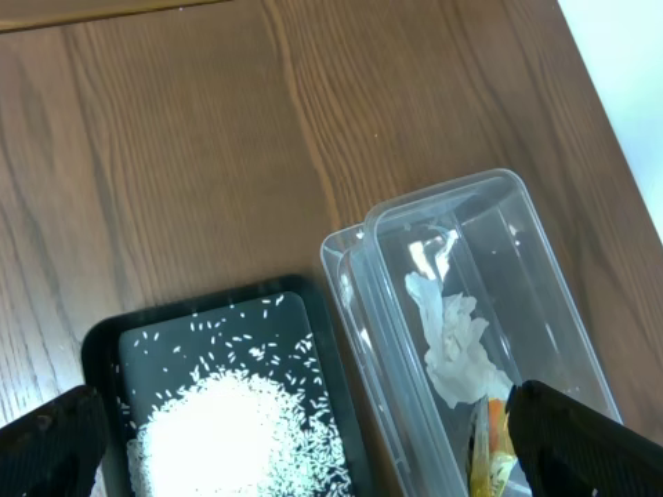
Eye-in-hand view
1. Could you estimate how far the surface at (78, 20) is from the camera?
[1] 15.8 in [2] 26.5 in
1
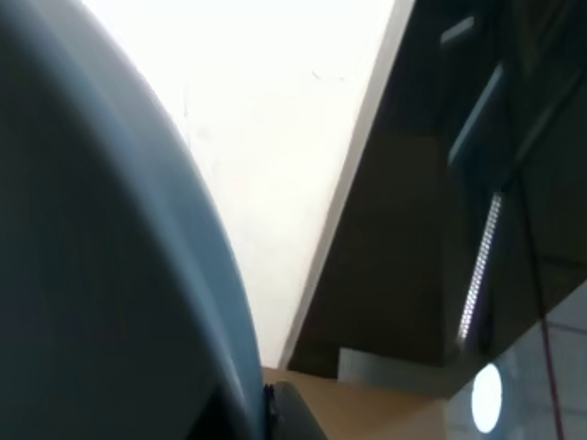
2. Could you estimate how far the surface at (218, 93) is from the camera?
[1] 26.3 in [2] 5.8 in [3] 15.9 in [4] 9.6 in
1
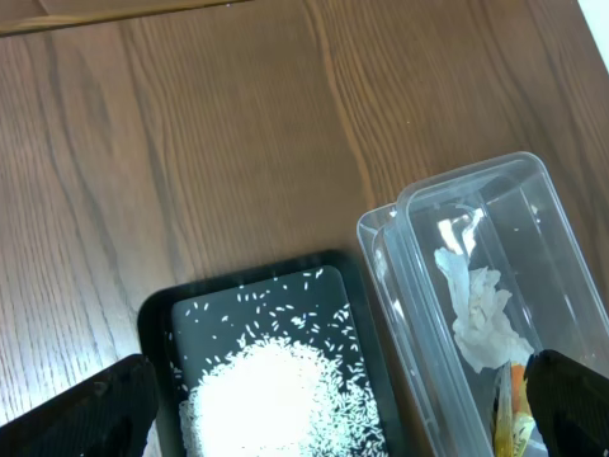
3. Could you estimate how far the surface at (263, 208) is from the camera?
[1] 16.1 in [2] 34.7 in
1
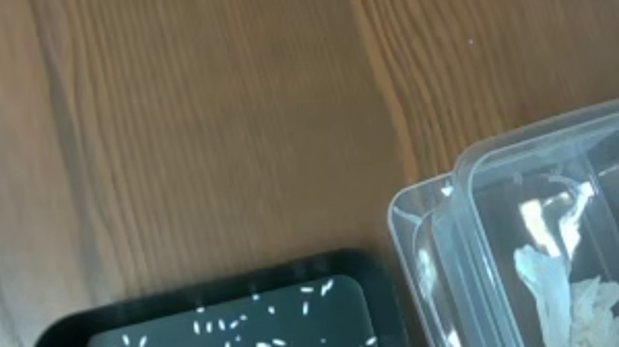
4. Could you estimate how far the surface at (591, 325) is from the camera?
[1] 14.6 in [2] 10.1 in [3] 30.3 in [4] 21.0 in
1
